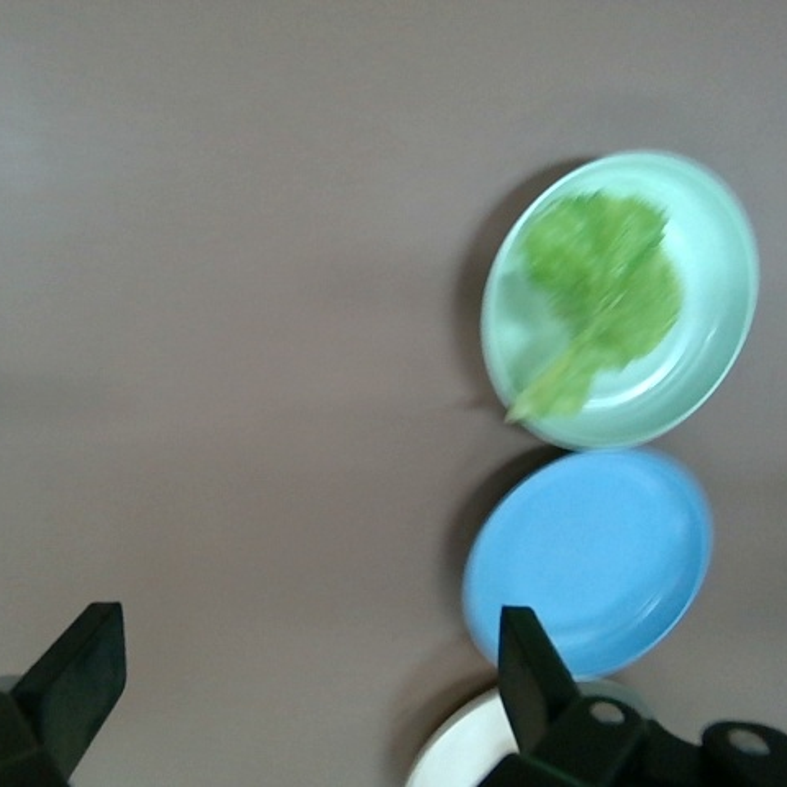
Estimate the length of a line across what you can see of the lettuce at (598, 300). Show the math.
Real size ≈ 12.4 cm
Endpoints: (592, 382), (606, 195)
Size in the image = sqrt((606 - 592)^2 + (382 - 195)^2) = 188 px
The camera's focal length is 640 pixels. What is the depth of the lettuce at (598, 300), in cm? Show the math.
Depth = focal length * real size / size in the image = 640 * 12.4 / 188 = 42.2 cm
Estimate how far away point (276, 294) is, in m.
0.409
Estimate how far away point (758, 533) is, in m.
0.528
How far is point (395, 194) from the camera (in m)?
0.404
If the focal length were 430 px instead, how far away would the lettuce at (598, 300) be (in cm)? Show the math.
Depth = focal length * real size / size in the image = 430 * 12.4 / 188 = 28.4 cm
